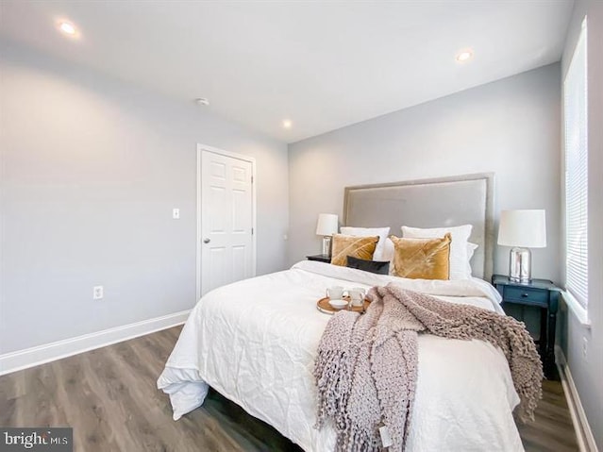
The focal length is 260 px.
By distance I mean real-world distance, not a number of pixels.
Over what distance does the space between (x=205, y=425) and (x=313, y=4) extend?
267 centimetres

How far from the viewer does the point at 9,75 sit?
2038mm

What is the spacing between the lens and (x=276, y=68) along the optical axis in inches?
93.1

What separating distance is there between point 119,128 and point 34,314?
182 cm

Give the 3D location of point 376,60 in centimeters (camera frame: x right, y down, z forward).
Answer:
(64, -142, 224)

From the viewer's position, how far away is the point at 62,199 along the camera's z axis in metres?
2.29

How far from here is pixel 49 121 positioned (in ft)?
7.30

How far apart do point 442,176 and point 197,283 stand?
3103mm

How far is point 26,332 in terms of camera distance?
2.12m

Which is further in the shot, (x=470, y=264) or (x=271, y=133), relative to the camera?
(x=271, y=133)

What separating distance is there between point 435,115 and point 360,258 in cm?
182

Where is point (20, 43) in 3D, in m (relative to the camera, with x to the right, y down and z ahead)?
(-2.23, -1.44, 2.06)

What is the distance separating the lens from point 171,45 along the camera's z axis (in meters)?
2.06

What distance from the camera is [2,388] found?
6.01 ft

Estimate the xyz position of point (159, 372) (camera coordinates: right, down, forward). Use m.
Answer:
(-1.12, 1.15, 2.04)

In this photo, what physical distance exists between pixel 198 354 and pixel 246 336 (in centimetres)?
49

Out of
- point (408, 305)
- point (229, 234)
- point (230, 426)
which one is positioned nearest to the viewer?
point (408, 305)

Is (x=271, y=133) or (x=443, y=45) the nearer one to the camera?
(x=443, y=45)

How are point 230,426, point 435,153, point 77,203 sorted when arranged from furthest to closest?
point 435,153 > point 77,203 > point 230,426

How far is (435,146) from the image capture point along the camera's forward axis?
2900 millimetres

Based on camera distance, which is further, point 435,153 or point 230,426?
point 435,153

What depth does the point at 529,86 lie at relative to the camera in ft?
7.74

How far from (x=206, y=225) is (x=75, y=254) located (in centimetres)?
130
